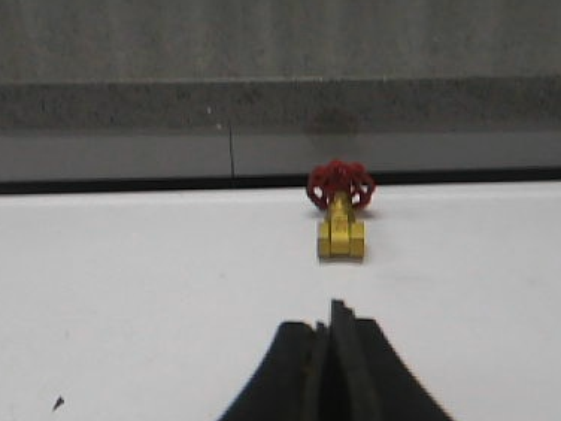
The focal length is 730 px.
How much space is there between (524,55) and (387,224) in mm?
178

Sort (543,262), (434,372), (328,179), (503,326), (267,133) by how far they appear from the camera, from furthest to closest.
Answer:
(267,133), (328,179), (543,262), (503,326), (434,372)

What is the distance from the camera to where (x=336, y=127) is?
590 mm

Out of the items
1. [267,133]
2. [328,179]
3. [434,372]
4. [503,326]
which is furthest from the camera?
[267,133]

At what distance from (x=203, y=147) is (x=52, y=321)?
0.193 m

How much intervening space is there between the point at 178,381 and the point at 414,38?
363 millimetres

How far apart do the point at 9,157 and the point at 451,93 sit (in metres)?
0.360

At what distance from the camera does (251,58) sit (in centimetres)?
59.9

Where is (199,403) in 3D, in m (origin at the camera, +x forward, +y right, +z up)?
(0.412, -0.045, -0.107)

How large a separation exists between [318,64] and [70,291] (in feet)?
0.832

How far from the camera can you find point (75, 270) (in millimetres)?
529

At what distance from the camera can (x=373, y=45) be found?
2.025 feet

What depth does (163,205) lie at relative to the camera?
1.974 feet

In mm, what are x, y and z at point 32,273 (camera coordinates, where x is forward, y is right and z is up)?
(527, -173, -44)

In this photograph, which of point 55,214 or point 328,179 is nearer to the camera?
point 328,179

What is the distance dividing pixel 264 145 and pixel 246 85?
60 millimetres

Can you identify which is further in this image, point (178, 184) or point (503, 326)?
point (178, 184)

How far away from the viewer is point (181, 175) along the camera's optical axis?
621 mm

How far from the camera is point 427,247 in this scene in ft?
1.761

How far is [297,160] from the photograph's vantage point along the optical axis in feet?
2.007

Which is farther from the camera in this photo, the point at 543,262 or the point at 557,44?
the point at 557,44

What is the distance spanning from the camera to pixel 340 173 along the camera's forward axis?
547mm

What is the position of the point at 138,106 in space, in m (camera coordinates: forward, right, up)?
(0.577, -0.110, 0.081)
